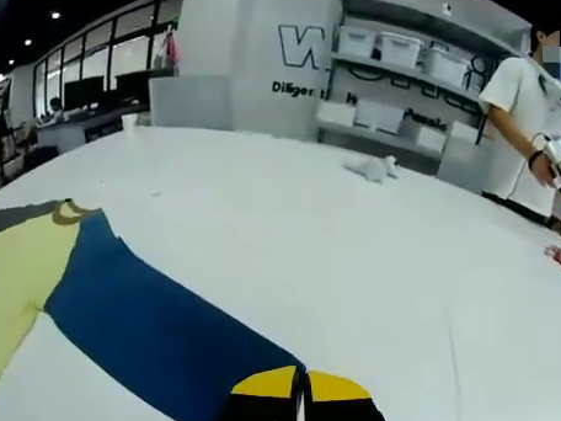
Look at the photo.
> Tell me whether the blue sleeve seen at <153, 330> is closer to the camera than the white worktop seen at <380, 275>. Write 1 for yes and 0 for no.
1
> What's the camera depth reading for pixel <176, 108>?
1.179 metres.
> what is distance of pixel <108, 321> to the camera
0.202 metres.
> Checking: how far is pixel <242, 88> from my camera right now?
2.465 metres.
> camera to pixel <229, 99> distance pls
1.350 metres.
